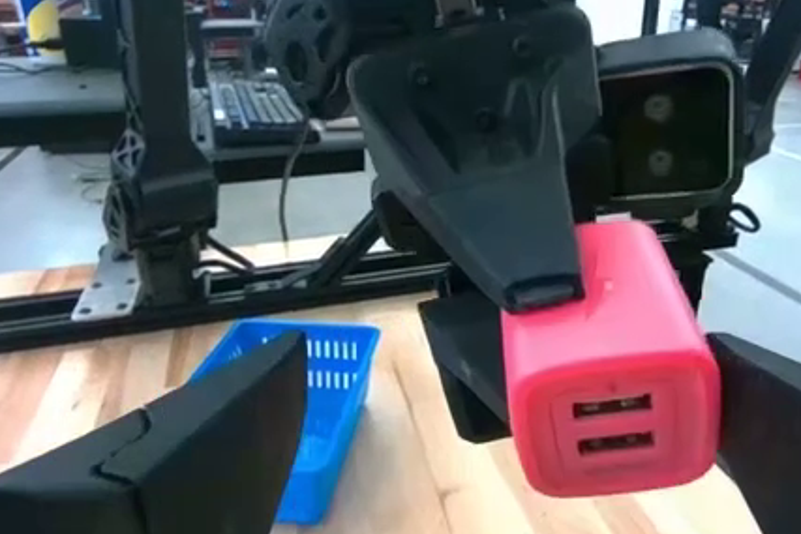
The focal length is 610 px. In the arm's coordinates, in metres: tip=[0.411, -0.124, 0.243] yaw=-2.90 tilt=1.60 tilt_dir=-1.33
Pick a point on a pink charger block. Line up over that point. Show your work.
Pink charger block: at (614, 360)
Spot straight below the gripper: (508, 359)
Gap right in the picture ≈ 0.013 m
Gap up in the picture ≈ -0.019 m
Picture right, in the arm's axes = (cos(yaw), sin(yaw)) = (cos(-2.90), sin(-2.90)) = (-0.971, -0.239)
Picture up, in the arm's axes = (-sin(yaw), cos(yaw)) = (0.239, -0.971)
Move = gap right × picture right + gap up × picture up = 0.013 × (-0.971, -0.239) + (-0.019) × (0.239, -0.971) = (-0.017, 0.015) m
New position = tip + move = (0.411, -0.124) + (-0.017, 0.015) = (0.394, -0.109) m
Length of the move = √((-0.017)² + 0.015²) = 0.023 m
Lined up already (within 0.02 m)? 0.023 ≥ 0.02, so no
